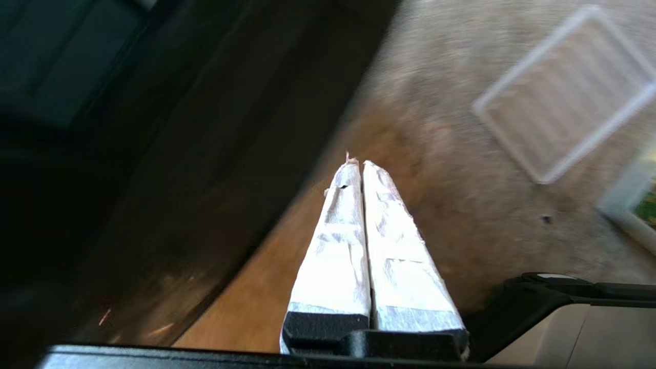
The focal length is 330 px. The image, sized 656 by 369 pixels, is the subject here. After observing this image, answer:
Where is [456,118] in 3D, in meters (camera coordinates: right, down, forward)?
(0.229, -0.126, 0.589)

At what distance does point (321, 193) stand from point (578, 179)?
455 mm

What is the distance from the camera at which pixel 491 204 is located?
1.933 ft

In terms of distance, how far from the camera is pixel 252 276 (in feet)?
1.980

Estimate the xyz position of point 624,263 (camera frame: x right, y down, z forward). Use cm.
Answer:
(52.4, 12.9, 58.1)

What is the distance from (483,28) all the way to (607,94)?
245 millimetres

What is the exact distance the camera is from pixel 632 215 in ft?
1.727

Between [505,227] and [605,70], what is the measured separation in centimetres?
32.5

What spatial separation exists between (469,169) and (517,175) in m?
0.085

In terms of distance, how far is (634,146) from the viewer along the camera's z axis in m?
0.580

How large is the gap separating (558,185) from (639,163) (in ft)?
0.431

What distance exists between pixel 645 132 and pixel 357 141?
0.504 metres

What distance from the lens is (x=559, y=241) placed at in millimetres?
586

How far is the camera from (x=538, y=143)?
0.583 m

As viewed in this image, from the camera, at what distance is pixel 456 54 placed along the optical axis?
0.588m

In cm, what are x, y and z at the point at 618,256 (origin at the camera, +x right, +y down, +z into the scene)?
(51.3, 11.7, 58.2)

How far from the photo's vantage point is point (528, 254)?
0.588 metres

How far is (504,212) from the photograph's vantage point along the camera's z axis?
0.589 m
